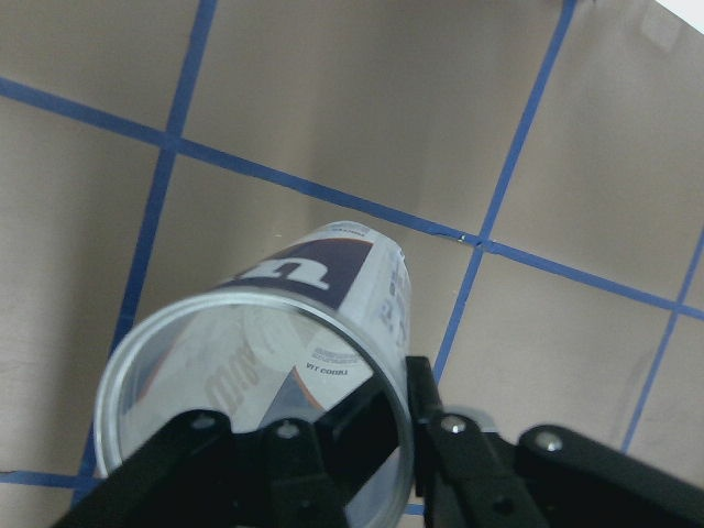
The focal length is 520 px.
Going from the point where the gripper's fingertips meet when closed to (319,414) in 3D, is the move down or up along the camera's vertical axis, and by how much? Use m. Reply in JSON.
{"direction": "down", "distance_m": 0.025}

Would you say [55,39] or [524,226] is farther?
[524,226]

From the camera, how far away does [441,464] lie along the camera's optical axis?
0.100 m

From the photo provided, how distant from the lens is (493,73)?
0.390 meters

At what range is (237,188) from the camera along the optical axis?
344 millimetres

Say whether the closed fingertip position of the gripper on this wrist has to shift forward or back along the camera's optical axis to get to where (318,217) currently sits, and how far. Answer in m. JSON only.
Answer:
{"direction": "forward", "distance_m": 0.208}

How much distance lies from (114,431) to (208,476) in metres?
0.068

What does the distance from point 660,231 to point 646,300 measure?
6.8cm

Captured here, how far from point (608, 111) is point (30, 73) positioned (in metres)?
0.424

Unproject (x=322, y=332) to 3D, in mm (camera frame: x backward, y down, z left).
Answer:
(-220, 30, 16)

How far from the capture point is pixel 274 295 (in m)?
0.132

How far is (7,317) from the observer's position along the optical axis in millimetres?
313

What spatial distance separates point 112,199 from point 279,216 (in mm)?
105

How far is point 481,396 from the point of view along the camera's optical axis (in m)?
0.451

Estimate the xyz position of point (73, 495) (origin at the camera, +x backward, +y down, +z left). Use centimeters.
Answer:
(-34.9, 15.9, 19.7)

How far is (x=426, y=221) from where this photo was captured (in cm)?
39.7

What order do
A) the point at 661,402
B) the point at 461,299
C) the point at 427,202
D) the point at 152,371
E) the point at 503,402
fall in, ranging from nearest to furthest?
1. the point at 152,371
2. the point at 427,202
3. the point at 461,299
4. the point at 503,402
5. the point at 661,402

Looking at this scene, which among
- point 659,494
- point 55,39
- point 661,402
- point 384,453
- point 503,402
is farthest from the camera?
point 661,402

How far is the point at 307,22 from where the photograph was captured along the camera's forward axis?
1.105 ft

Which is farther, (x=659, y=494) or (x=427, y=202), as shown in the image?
(x=427, y=202)

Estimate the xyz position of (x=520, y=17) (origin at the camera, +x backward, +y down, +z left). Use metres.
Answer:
(-0.388, -0.186, -0.121)

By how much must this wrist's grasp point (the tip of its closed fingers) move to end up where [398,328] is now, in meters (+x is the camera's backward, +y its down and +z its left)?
(-0.004, -0.018, 0.000)

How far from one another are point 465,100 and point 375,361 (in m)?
0.307

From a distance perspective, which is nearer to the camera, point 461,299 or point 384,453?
point 384,453

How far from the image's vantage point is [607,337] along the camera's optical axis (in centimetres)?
48.8

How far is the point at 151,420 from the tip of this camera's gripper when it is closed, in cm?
7.9

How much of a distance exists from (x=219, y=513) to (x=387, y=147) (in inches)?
12.11
